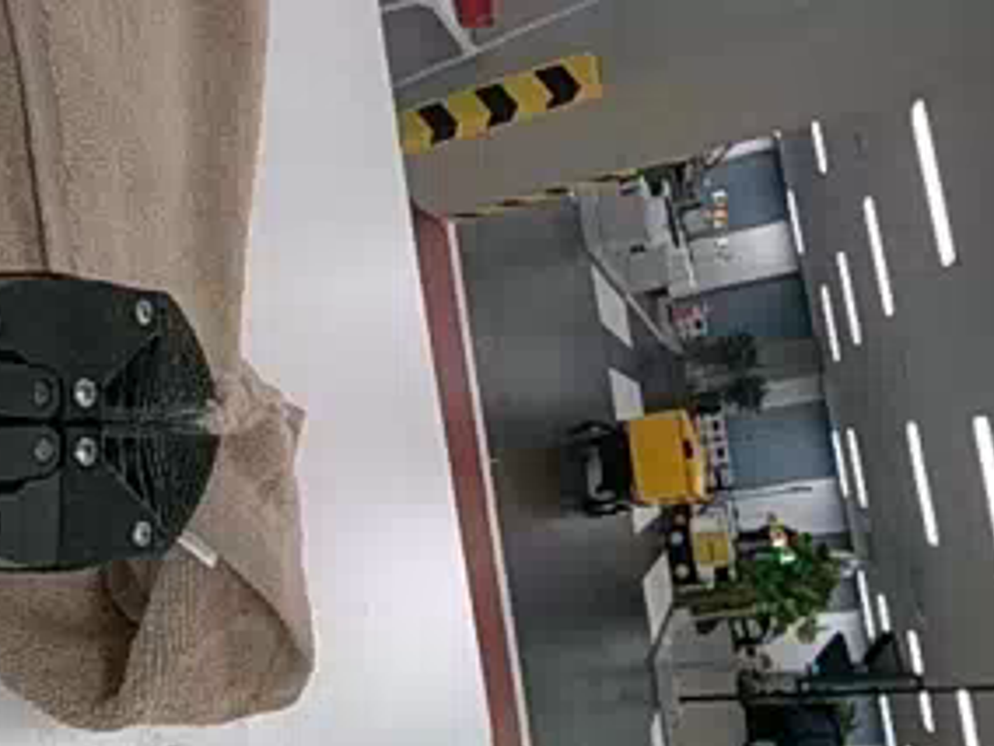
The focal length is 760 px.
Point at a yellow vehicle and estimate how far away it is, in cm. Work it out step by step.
Location: (645, 457)
Opposite edges: (635, 420), (649, 503)
Apparent span = √((649 − 635)² + (503 − 420)²) = 84 px
Real span ≈ 51.5 cm
Depth = focal length × real span / apparent span = 760 × 51.5 / 84 = 466.0 cm
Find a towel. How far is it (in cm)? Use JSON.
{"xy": [47, 124], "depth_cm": 26.4}
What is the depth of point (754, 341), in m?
13.253
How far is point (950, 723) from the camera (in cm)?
790.9
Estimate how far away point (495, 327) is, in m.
3.666
